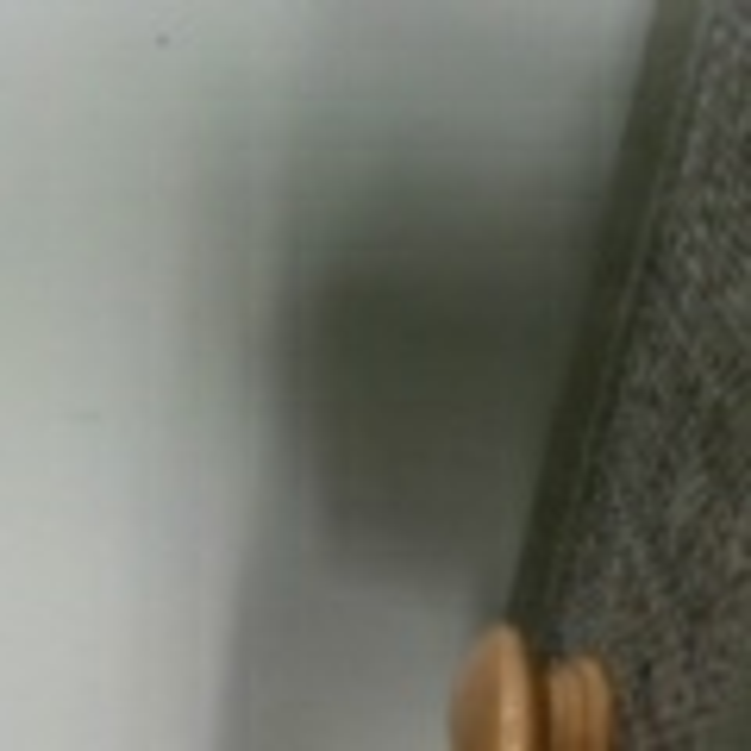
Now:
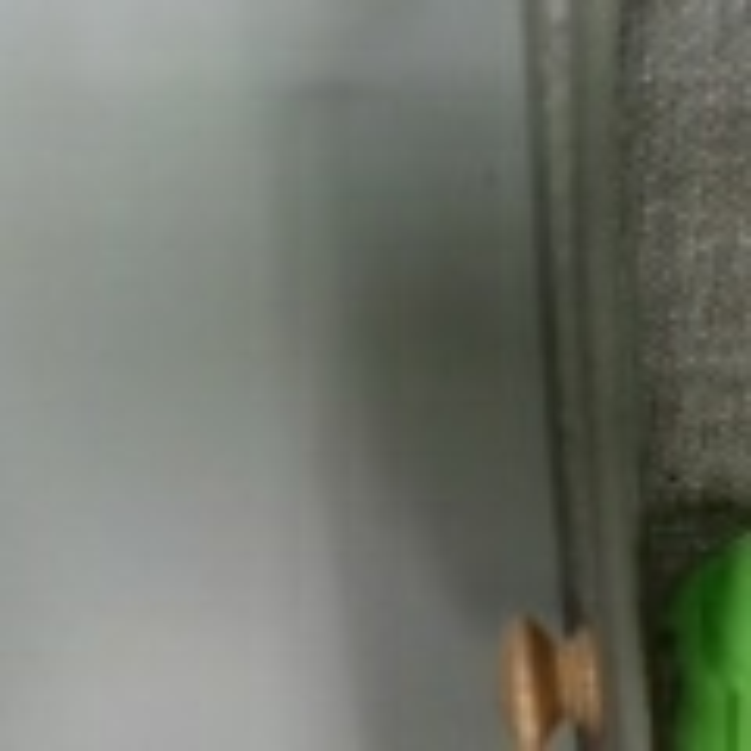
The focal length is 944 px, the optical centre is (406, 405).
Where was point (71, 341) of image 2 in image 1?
out of view
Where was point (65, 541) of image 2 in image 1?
out of view
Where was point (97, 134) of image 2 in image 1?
out of view
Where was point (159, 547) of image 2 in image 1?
out of view
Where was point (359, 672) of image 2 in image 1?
out of view
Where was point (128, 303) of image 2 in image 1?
out of view
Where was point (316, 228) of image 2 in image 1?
out of view
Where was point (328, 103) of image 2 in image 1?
out of view
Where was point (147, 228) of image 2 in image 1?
out of view
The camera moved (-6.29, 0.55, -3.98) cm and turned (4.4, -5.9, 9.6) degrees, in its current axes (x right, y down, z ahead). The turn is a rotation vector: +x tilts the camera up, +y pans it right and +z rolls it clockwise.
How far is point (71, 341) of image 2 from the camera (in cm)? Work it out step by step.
Match in image 1: out of view, so can't triangulate
Estimated depth: about 26.6 cm
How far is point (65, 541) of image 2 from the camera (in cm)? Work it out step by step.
Match in image 1: out of view, so can't triangulate
Estimated depth: about 28.9 cm
